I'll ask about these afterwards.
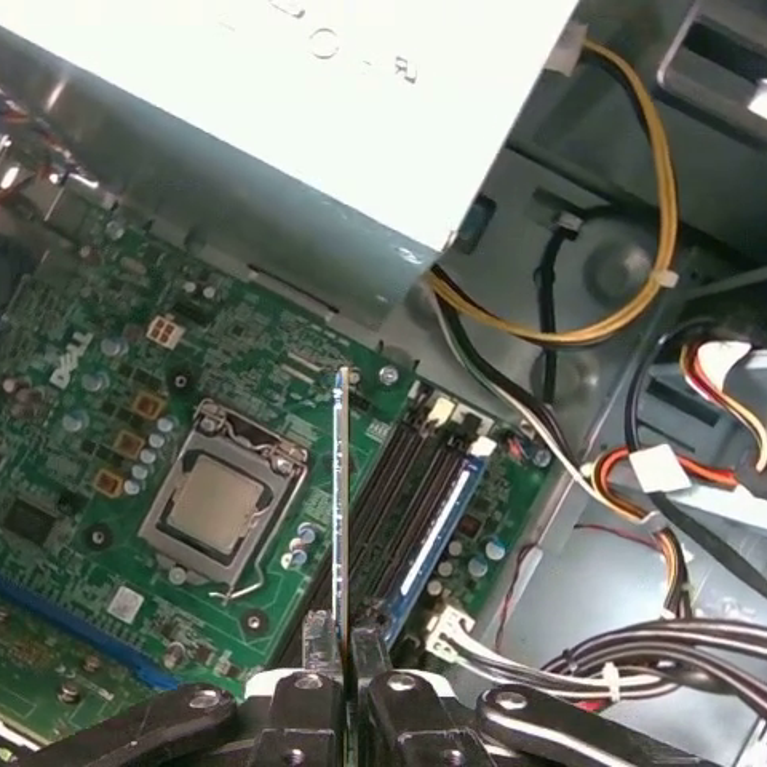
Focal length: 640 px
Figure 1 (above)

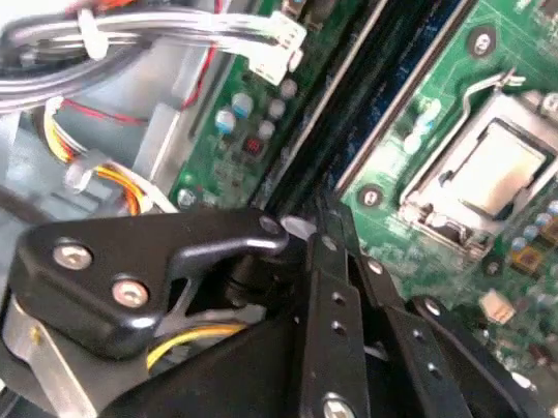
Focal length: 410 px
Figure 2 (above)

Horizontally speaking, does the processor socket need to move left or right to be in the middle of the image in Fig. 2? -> Left
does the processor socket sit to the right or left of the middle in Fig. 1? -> Left
